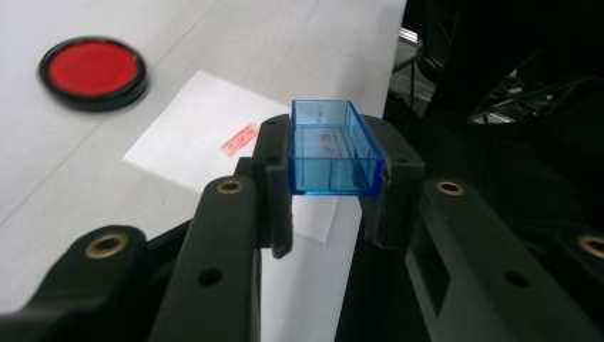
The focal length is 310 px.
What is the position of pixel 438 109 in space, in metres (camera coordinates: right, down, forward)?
(0.209, -0.096, 0.474)

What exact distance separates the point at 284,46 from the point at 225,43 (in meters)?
0.058

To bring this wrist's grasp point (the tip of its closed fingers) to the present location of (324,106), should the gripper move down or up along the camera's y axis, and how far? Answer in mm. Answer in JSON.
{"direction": "up", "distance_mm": 20}

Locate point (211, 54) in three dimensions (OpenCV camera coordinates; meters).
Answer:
(-0.082, -0.106, 0.280)

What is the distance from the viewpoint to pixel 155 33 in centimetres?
27.8

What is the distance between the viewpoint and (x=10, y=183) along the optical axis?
7.26 inches

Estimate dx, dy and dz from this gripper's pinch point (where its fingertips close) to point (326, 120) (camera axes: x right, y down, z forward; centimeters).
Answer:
(0.5, -1.5, 1.1)

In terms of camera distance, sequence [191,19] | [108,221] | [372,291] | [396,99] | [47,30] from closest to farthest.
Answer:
[108,221]
[372,291]
[47,30]
[191,19]
[396,99]

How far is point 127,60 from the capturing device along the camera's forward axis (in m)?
0.238

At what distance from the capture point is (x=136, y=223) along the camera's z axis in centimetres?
18.9

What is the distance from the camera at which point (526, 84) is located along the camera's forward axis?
82.9 cm

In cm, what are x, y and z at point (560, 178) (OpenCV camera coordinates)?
(23.1, 0.7, 27.4)

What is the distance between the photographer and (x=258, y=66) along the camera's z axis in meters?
0.287

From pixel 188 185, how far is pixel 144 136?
0.052 m

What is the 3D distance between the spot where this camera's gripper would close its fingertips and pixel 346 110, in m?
0.025

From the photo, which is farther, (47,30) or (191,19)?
(191,19)

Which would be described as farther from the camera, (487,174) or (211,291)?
(487,174)

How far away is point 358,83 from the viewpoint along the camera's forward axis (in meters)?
0.310

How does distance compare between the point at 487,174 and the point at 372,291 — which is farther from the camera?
the point at 487,174

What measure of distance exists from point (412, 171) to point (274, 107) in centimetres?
19.8

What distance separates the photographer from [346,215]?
22.9 cm

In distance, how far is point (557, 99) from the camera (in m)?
0.735

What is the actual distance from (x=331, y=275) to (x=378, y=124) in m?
0.126

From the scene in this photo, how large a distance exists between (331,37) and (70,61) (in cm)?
24.0

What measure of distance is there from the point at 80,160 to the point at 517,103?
0.954 m

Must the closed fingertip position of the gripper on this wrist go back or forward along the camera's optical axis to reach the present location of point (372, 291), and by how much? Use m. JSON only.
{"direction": "forward", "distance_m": 0.105}

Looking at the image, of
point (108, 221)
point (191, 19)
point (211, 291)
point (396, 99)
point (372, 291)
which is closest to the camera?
point (211, 291)
